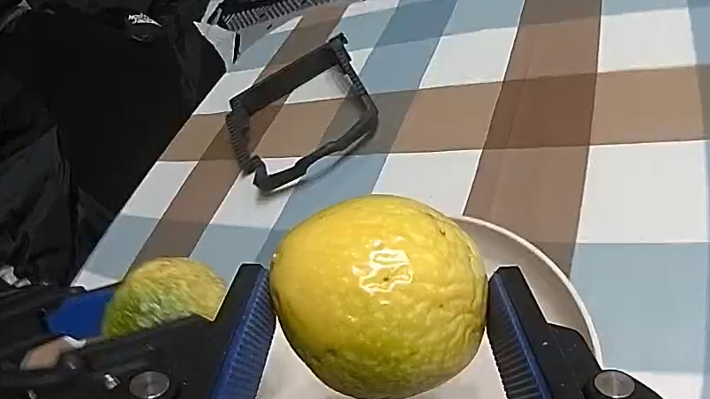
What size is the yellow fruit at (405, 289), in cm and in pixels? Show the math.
Actual span ≈ 4.7 cm
Endpoints: (283, 330), (482, 264)
Span in the image = √((482 - 283)² + (330 - 264)²) = 210 px
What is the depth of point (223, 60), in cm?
92.6
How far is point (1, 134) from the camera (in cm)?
65.4
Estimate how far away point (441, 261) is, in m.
0.113
